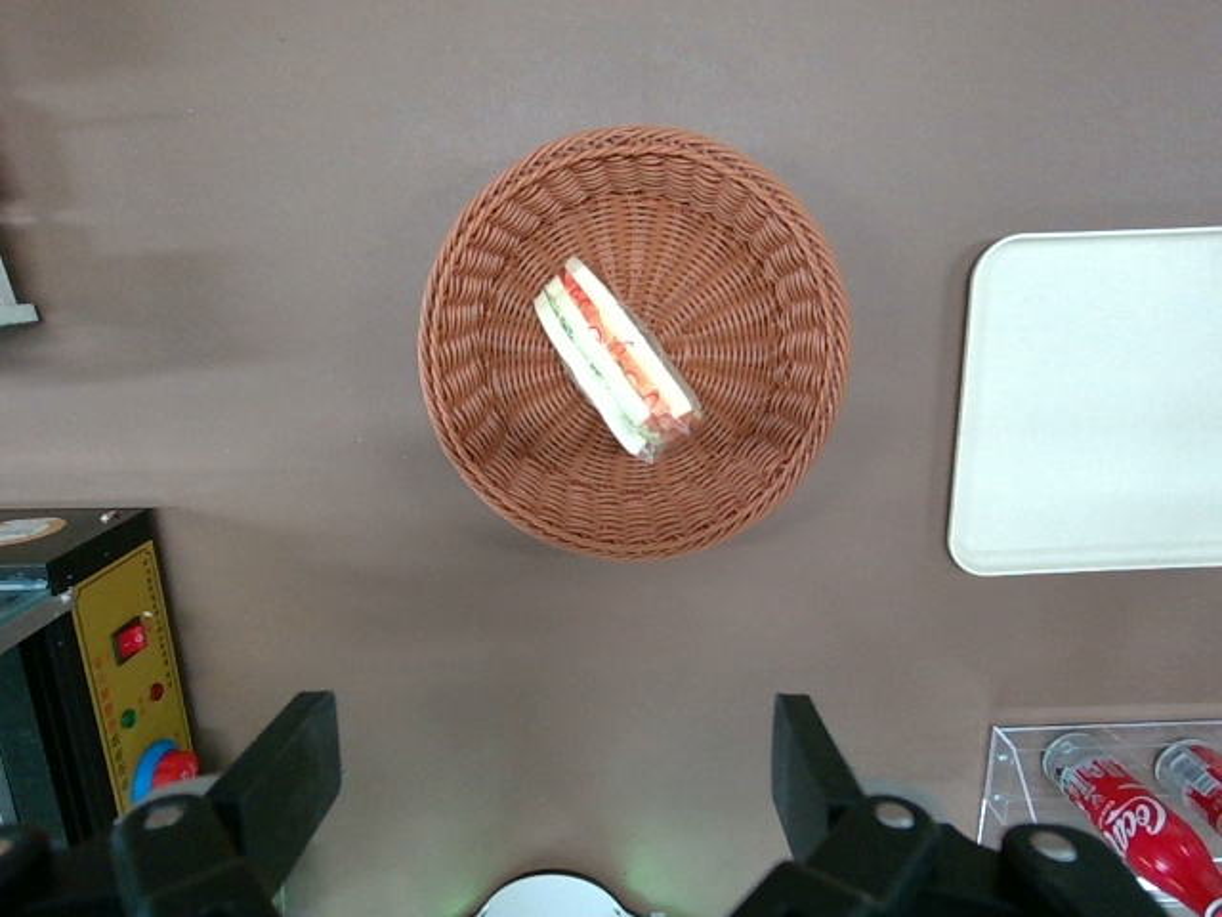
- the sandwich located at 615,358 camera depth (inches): 18.3
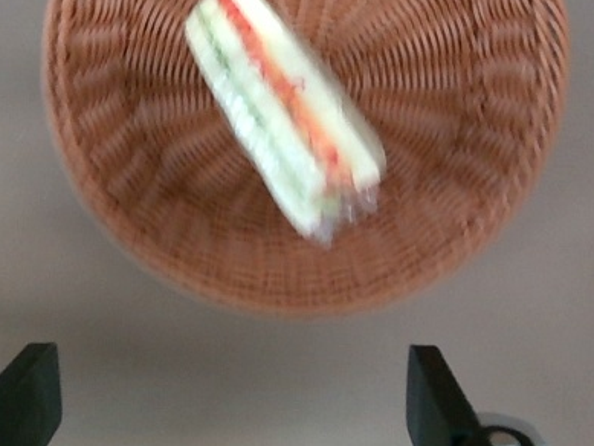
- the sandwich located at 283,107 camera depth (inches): 11.5
